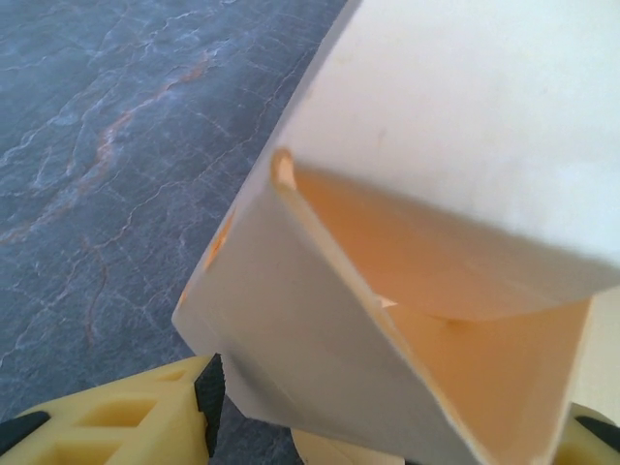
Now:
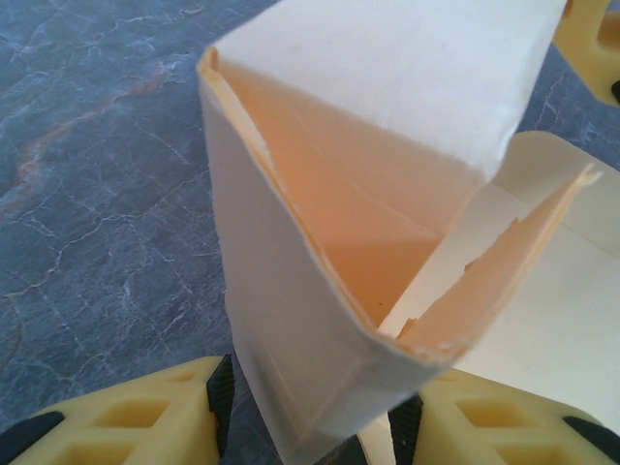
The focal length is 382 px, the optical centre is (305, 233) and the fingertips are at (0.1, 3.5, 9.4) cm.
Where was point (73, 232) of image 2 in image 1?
[139, 197]
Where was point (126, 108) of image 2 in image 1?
[177, 94]
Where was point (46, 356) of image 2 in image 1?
[124, 291]
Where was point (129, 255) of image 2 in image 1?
[183, 213]
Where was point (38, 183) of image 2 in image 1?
[112, 160]
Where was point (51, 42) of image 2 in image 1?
[117, 45]
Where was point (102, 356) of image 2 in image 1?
[164, 292]
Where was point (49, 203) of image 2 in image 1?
[121, 176]
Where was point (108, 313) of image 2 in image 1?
[168, 259]
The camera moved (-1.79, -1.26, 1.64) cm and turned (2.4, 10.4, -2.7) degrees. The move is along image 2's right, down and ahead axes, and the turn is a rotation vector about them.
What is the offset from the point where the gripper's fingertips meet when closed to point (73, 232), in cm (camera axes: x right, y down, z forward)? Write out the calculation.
In image 1: (139, 197)
Lens distortion: small
Corrected for the turn = (139, 197) rotated by (-2.4, -10.4, 2.7) degrees = (51, 200)
Shift in y = 200 − 232 = -32 px
Pixels from centre = 200 − 233 = -33 px
Depth = (focal length × move down − pixels from centre × move ahead) ÷ shift = (382 × (-1.26) − (-33) × 1.64) ÷ (-32) = (-481.32 − (-54.12)) ÷ (-32) = -427.2 ÷ (-32) = 13.3 cm
Right of the camera = (x − centre x) × depth ÷ focal length = (73 − 305) × 13.3 ÷ 382 = -8.1 cm
Down from the camera = (y − centre y) × depth ÷ focal length = (232 − 233) × 13.3 ÷ 382 = 0.0 cm
Offset = (right, down, depth) − fingertips = (-8.1, 0.0, 13.3) − (0.1, 3.5, 9.4) = (-8.2, -3.5, 3.9) cm
Between the fingers? no
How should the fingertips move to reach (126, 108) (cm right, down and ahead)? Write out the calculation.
In image 1: (177, 94)
Lens distortion: small
Corrected for the turn = (177, 94) rotated by (-2.4, -10.4, 2.7) degrees = (104, 94)
Shift in x = 104 − 126 = -22 px
Pixels from centre = 104 − 305 = -201 px
Depth = (focal length × move right − pixels from centre × move ahead) ÷ shift = (382 × (-1.79) − (-201) × 1.64) ÷ (-22) = (-683.78 − (-329.64)) ÷ (-22) = -354.14 ÷ (-22) = 16.1 cm
Right of the camera = (x − centre x) × depth ÷ focal length = (126 − 305) × 16.1 ÷ 382 = -7.5 cm
Down from the camera = (y − centre y) × depth ÷ focal length = (108 − 233) × 16.1 ÷ 382 = -5.3 cm
Offset = (right, down, depth) − fingertips = (-7.5, -5.3, 16.1) − (0.1, 3.5, 9.4) = (-7.6, -8.8, 6.7) cm
Between the fingers? no
